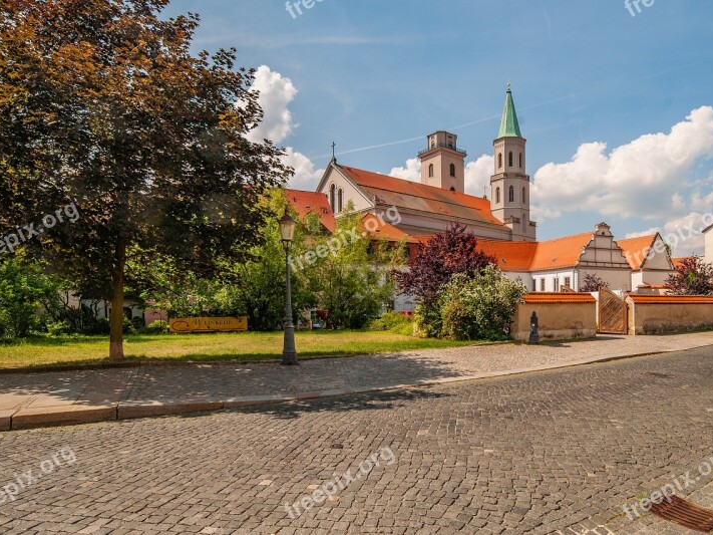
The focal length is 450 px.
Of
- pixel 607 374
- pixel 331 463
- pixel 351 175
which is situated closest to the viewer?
pixel 331 463

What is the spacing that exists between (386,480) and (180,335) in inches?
695

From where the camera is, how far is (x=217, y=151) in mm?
10236

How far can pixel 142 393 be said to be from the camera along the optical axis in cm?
824

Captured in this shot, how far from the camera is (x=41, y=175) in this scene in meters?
9.31

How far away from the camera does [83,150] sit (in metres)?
9.26

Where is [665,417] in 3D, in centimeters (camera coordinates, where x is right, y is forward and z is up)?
(482, 687, -233)

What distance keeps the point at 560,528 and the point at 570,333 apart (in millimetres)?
16982

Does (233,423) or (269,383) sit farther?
(269,383)

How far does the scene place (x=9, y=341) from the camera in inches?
614

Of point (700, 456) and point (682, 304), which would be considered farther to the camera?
point (682, 304)

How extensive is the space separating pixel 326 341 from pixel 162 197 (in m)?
9.41

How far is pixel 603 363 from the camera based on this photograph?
13.3 metres

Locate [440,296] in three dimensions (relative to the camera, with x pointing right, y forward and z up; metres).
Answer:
(3.52, 18.58, -1.22)

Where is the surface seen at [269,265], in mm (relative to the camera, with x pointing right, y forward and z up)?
(-4490, 23150, 102)

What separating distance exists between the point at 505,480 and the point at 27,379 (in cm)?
963

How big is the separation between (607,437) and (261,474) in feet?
14.7

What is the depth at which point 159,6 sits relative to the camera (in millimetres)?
11747

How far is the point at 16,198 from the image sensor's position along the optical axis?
30.4ft

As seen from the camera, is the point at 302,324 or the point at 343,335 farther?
the point at 302,324

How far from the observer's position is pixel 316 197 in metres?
53.6

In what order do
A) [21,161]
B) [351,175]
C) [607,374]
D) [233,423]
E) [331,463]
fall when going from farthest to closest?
[351,175] > [607,374] > [21,161] > [233,423] > [331,463]

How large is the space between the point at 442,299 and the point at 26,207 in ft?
46.0
